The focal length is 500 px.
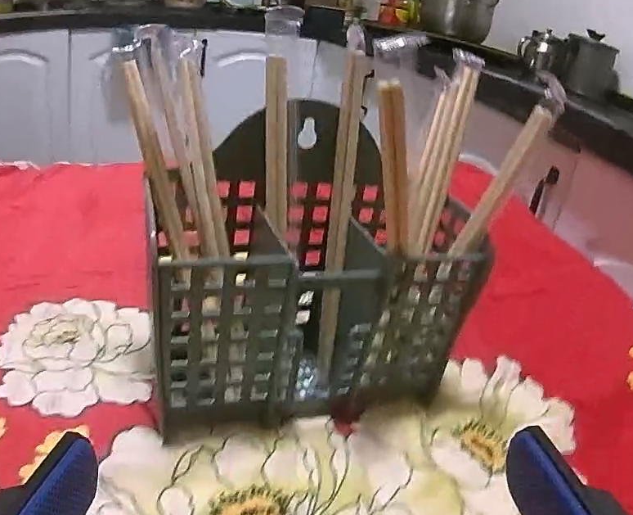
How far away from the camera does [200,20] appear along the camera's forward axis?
1.474 m

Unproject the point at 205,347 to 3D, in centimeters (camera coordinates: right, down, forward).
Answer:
(-5.2, 4.2, 23.2)

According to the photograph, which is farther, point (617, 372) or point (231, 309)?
point (617, 372)

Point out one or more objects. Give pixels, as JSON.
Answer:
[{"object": "green slotted caddy", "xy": [312, 321]}]

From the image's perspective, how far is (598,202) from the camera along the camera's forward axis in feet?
1.852

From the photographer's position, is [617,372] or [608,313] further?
[608,313]

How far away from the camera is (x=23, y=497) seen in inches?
2.94

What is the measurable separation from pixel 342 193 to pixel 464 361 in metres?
0.149

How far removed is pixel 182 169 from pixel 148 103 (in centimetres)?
3.9

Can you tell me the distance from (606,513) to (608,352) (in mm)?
357

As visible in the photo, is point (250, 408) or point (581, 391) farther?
point (581, 391)

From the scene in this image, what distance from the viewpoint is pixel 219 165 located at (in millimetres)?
264

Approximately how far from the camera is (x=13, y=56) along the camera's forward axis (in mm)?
1331

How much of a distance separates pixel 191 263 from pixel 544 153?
0.611m

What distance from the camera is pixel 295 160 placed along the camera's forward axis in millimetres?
264

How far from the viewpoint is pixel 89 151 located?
1580 mm

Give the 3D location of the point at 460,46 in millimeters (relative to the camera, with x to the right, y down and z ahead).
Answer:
(389, -576, 1248)

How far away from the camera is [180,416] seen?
0.246 meters
